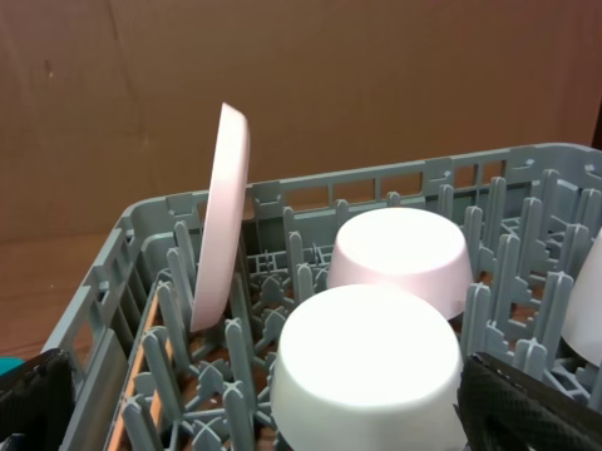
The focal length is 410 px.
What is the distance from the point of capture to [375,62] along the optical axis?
0.557m

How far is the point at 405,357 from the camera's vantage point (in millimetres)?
216

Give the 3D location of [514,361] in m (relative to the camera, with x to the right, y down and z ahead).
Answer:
(0.115, 0.074, 0.231)

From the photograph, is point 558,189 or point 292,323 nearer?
point 292,323

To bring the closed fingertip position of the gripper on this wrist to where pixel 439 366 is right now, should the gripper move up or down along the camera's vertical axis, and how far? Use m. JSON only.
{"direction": "down", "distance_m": 0.036}

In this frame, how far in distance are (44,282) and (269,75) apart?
15.71 inches

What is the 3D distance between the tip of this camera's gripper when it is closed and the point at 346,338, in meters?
0.144

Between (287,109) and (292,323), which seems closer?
(292,323)

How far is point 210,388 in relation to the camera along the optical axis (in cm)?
30.1

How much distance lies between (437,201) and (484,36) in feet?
0.858

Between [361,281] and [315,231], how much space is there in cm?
16.9

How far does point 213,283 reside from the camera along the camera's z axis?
0.259 meters

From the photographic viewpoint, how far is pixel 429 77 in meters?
0.575

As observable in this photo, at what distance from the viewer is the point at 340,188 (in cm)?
48.3

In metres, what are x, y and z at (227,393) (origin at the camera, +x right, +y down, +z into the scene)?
(-0.037, 0.085, 0.203)

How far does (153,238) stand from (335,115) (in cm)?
30.8

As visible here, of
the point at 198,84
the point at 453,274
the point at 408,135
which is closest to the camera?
the point at 453,274

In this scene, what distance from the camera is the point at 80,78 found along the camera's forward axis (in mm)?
516

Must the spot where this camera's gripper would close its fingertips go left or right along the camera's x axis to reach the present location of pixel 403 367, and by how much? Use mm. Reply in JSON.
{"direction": "right", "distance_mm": 60}

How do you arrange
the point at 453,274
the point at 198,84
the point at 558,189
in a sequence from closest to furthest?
the point at 453,274 < the point at 558,189 < the point at 198,84

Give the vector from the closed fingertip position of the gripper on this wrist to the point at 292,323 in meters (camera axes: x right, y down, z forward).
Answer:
(0.003, 0.025, 0.152)

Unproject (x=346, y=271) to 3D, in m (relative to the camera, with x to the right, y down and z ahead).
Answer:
(0.034, 0.034, 0.312)

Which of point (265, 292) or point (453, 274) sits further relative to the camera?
point (265, 292)

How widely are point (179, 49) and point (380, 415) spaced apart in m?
0.494

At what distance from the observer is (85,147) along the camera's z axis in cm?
55.6

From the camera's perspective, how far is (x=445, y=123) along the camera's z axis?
606mm

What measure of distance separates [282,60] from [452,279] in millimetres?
377
